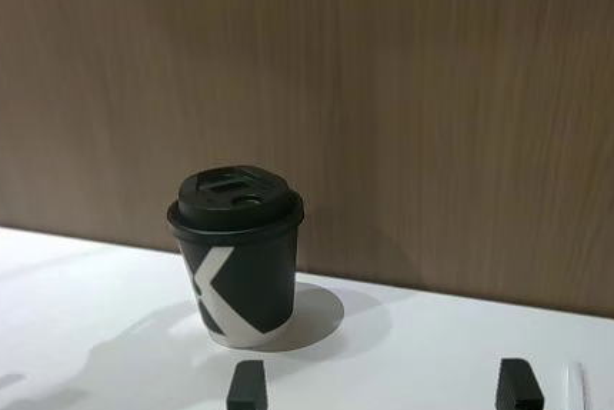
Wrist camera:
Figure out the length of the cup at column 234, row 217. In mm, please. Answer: 123 mm end to end.
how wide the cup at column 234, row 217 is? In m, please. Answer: Approximately 0.072 m.
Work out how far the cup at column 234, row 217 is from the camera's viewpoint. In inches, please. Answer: It's roughly 13.5 in from the lens.
